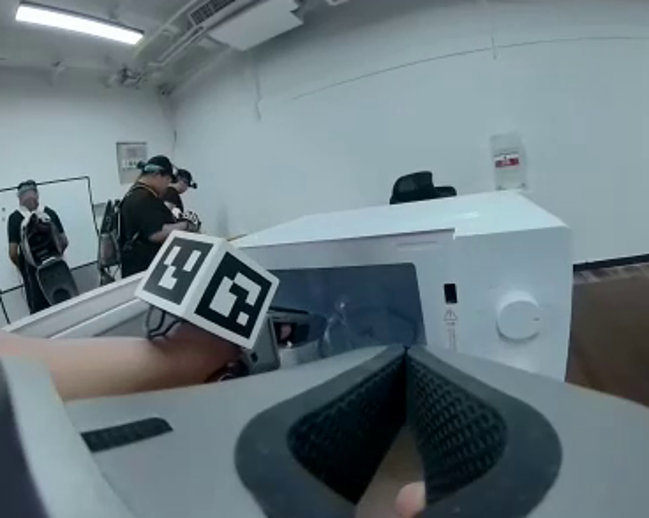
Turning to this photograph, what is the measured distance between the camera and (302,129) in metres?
2.706

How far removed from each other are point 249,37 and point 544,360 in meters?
3.424

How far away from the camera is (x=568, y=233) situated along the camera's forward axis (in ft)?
0.476

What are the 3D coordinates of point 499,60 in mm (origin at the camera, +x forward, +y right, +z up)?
(1508, 1342, 1650)

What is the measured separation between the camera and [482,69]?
5.293 feet

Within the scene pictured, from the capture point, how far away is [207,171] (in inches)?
145.30

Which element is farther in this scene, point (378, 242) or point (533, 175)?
point (533, 175)

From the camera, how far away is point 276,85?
9.001 ft

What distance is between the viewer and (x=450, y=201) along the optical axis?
0.389 meters

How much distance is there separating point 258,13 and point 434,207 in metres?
2.806

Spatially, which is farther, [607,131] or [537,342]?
[607,131]

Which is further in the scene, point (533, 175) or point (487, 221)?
point (533, 175)

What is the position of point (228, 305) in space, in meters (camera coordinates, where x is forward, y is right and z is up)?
(0.208, -0.072, -0.035)

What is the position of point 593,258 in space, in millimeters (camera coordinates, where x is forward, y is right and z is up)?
(1553, 2264, -69)

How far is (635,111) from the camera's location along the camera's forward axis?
3.212 ft

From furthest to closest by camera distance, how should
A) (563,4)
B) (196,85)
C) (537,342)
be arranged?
(196,85), (563,4), (537,342)

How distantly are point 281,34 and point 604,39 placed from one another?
3.283m

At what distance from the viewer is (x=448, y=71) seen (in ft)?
5.811

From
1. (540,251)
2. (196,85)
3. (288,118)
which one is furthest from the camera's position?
(196,85)

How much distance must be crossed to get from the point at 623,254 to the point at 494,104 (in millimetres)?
1805

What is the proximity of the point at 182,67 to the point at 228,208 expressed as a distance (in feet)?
7.209

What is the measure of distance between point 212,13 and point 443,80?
2.261 meters

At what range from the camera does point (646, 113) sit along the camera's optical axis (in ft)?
3.026
